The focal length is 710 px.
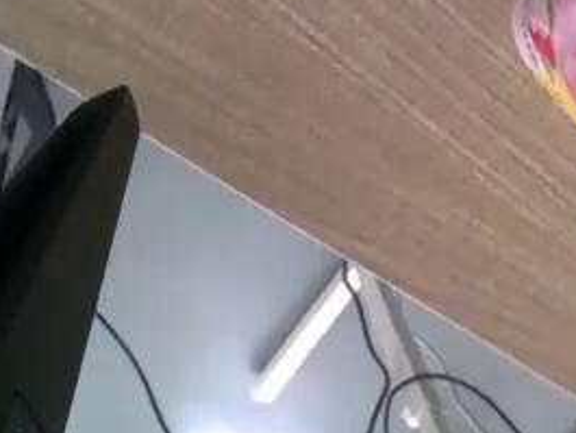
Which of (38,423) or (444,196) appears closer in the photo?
(38,423)

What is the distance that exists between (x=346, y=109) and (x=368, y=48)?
0.025m

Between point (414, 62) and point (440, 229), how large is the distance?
76 millimetres

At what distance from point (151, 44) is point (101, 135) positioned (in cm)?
14.3

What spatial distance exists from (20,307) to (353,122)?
0.660ft

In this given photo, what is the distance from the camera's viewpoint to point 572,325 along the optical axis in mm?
337

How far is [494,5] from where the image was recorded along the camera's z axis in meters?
0.255

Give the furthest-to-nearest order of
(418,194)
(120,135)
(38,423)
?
(418,194) > (120,135) > (38,423)

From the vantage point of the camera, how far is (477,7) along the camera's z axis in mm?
255

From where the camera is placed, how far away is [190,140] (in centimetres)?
26.4

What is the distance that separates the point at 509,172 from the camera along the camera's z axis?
293 millimetres

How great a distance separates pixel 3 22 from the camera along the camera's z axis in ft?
0.769

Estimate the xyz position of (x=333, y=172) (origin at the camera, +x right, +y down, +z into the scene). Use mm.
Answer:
(19, -17, 280)

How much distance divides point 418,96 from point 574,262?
0.117 metres

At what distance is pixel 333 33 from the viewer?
0.252 meters

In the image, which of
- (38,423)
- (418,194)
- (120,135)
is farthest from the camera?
(418,194)

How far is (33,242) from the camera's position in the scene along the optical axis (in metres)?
0.091

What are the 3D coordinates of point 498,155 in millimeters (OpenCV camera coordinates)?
(88, -25, 288)

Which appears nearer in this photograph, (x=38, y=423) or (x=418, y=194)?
(x=38, y=423)

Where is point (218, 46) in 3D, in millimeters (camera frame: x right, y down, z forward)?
(-24, -60, 249)

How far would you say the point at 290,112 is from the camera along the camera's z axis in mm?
265

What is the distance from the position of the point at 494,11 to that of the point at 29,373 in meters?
0.222
